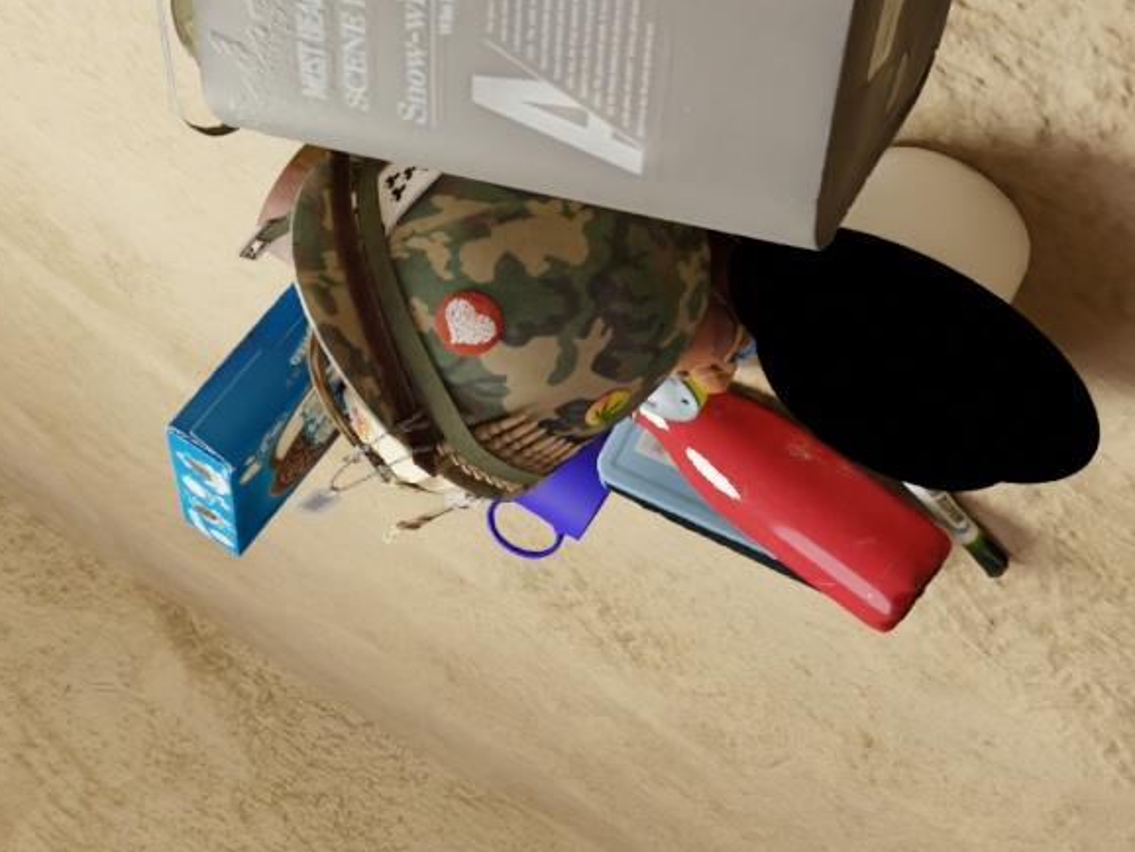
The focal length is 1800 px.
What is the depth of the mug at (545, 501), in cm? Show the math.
Opposite edges: (485, 515), (605, 442)
Actual span across the view ≈ 9.9 cm
Span in pixels = √((605 − 485)² + (515 − 442)²) = 140 px
Distance = focal length × actual span / span in pixels = 1800 × 9.9 / 140 = 127.3 cm
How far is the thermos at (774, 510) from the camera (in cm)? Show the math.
Opposite edges: (636, 413), (913, 606)
Actual span across the view ≈ 20.6 cm
Span in pixels = √((913 − 636)² + (606 − 413)²) = 338 px
Distance = focal length × actual span / span in pixels = 1800 × 20.6 / 338 = 109.7 cm
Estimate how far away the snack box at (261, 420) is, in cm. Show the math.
Opposite edges: (296, 288), (234, 554)
Actual span across the view ≈ 19.2 cm
Span in pixels = √((296 − 234)² + (554 − 288)²) = 273 px
Distance = focal length × actual span / span in pixels = 1800 × 19.2 / 273 = 126.6 cm
